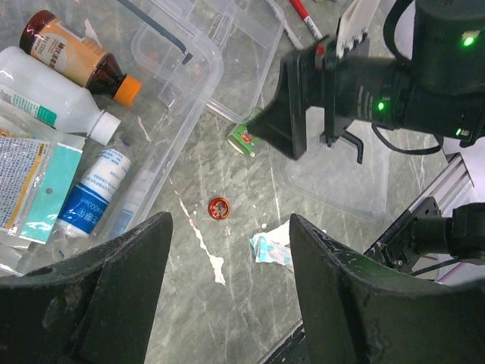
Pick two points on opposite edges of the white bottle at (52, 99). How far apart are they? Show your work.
Real size ~ 4.2 cm
Edges: (40, 120), (66, 78)
Size in the image = sqrt((66 - 40)**2 + (120 - 78)**2) = 49 px
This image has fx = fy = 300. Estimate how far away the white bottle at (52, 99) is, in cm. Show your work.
Distance = focal length * real size / size in the image = 300 * 4.2 / 49 = 25.7 cm
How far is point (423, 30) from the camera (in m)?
0.176
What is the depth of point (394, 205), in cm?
53.8
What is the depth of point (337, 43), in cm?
24.4
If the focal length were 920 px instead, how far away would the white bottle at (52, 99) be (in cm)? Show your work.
Distance = focal length * real size / size in the image = 920 * 4.2 / 49 = 78.9 cm
